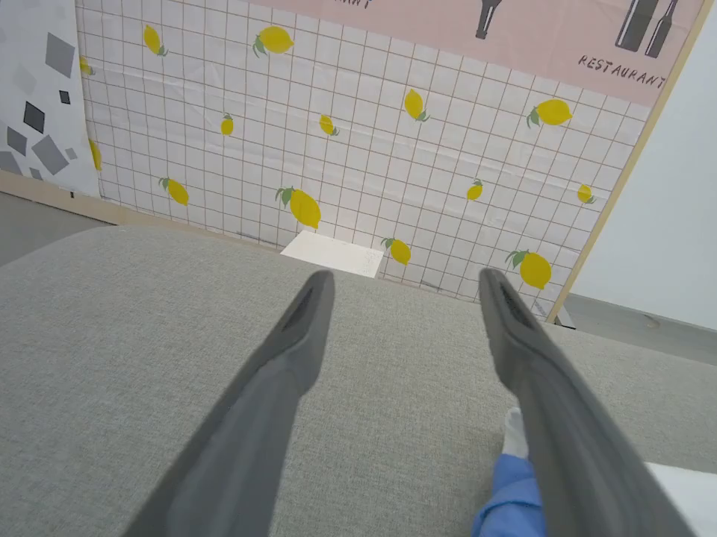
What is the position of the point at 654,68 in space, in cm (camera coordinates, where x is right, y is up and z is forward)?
(57.7, 39.1, 64.0)

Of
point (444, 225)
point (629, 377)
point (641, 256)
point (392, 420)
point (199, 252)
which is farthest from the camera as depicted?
point (641, 256)

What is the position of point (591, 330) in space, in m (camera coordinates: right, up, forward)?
(0.696, -0.185, 1.042)

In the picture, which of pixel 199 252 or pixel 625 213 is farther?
pixel 625 213

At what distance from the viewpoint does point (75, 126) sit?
0.979 metres

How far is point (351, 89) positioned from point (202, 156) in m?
0.421

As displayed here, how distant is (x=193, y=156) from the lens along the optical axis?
3.116ft

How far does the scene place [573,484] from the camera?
0.070 metres

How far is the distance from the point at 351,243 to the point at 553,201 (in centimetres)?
50.1

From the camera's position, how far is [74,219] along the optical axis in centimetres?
111.9

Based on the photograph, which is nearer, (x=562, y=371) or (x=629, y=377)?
(x=562, y=371)

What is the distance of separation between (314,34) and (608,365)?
2.580 ft

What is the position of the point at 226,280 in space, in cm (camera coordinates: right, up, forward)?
(-13.2, -1.2, 38.1)

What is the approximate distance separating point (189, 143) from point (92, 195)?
0.382 meters

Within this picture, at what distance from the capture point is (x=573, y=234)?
2.699ft

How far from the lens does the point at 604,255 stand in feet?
3.343

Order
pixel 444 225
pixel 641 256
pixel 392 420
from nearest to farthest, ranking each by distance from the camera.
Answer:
pixel 392 420
pixel 444 225
pixel 641 256

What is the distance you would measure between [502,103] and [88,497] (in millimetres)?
833

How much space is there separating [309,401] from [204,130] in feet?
2.771

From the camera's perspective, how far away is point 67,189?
109.4 centimetres

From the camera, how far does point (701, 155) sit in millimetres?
841

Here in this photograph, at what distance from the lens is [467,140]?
2.565 ft

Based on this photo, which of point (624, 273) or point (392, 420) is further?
point (624, 273)
